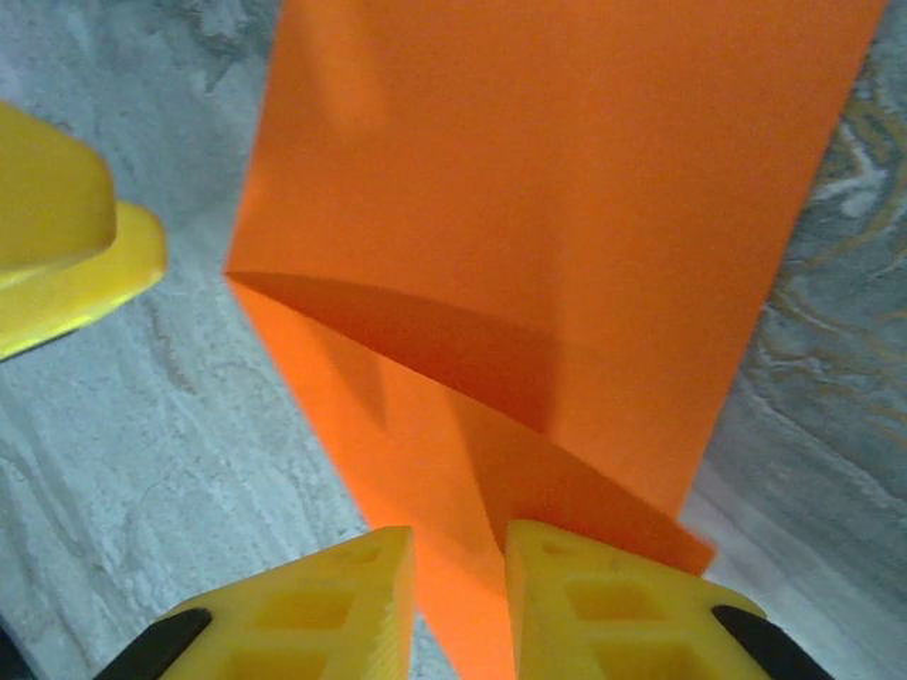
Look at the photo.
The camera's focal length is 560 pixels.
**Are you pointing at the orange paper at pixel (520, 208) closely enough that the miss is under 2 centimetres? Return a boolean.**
False

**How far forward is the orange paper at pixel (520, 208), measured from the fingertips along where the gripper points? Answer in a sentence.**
The fingertips would come level with the orange paper at pixel (520, 208) after a forward move of 3.9 centimetres.

